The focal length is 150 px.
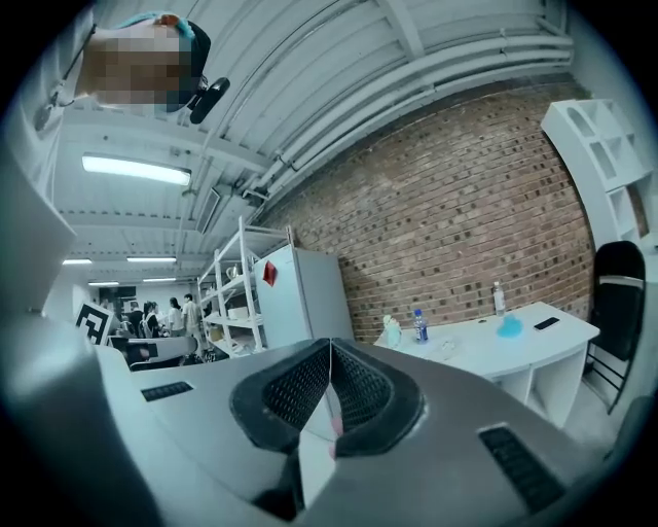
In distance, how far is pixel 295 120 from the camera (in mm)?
1279

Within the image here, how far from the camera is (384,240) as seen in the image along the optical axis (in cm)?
120.8

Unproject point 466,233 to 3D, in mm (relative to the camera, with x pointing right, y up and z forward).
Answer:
(919, 200, 850)

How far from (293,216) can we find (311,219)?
31.3cm

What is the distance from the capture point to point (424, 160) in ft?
3.222

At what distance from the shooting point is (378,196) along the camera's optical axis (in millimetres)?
1221

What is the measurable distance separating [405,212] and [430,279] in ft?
1.744

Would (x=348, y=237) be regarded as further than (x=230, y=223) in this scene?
No

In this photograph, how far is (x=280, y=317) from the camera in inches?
40.48

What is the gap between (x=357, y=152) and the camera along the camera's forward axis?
132.7 centimetres

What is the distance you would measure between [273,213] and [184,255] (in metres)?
3.593

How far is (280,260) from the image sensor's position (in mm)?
1015

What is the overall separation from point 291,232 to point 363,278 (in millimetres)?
985

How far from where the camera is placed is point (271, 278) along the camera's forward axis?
1.050m

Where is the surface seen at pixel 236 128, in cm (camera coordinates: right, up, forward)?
(-95.3, 137.5, 115.4)

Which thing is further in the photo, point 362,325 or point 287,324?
point 362,325

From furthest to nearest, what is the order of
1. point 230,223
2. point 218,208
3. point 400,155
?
point 230,223
point 218,208
point 400,155

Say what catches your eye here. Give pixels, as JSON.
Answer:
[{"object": "desk", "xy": [515, 344]}]
